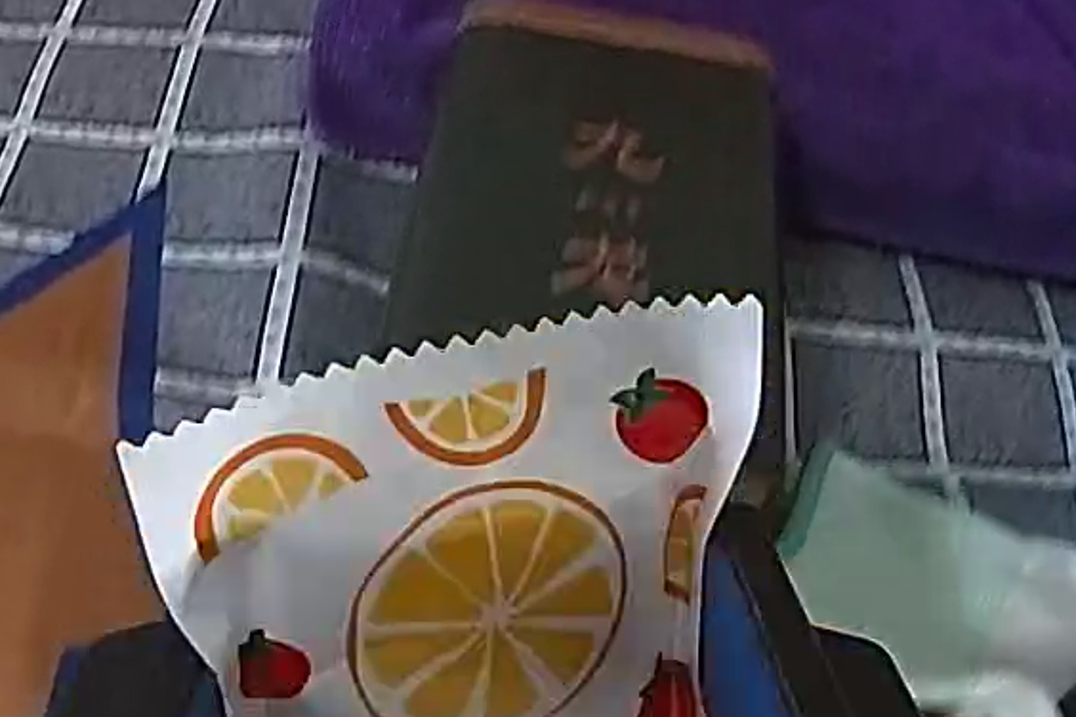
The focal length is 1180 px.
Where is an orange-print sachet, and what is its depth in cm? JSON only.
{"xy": [466, 613], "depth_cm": 10.3}
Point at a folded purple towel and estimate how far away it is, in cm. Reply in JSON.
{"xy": [886, 2], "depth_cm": 38.7}
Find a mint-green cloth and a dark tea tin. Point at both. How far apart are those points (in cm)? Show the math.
Mint-green cloth: at (886, 536), depth ≈ 25.0 cm
Dark tea tin: at (600, 193), depth ≈ 23.9 cm
Offset in the image plane ≈ 10.3 cm
Depth offset = 25.0 − 23.9 = 1.1 cm
Total distance = √(offset in the image plane² + depth offset²) = √(10.3² + 1.1²) = 10.4 cm
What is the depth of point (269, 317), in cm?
28.0
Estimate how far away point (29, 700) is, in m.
0.215
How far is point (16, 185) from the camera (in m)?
0.301
